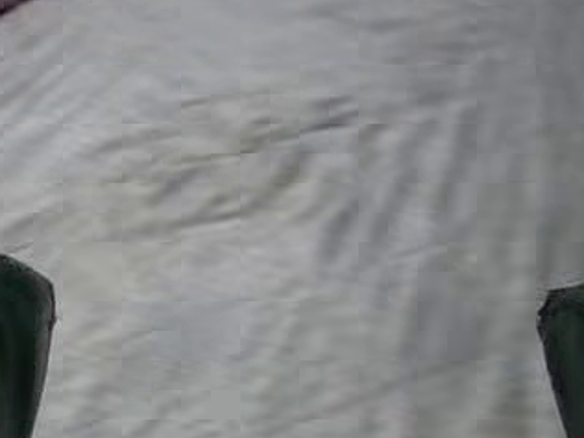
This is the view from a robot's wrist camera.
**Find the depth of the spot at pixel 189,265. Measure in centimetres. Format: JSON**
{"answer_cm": 49.3}

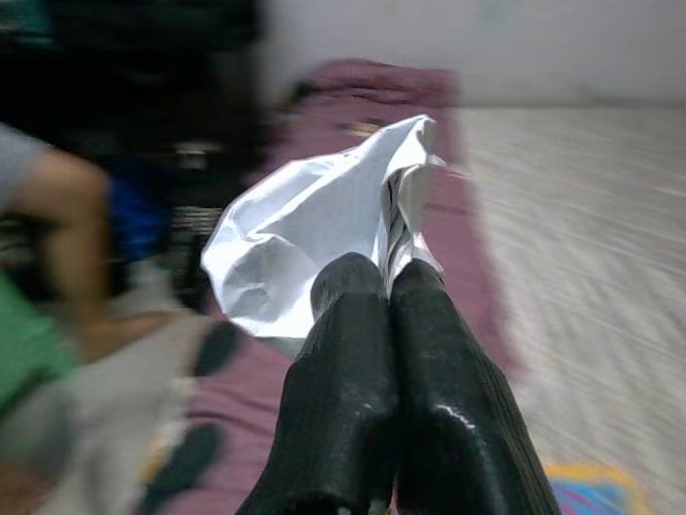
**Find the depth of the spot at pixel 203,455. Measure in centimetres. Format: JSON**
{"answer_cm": 39.9}

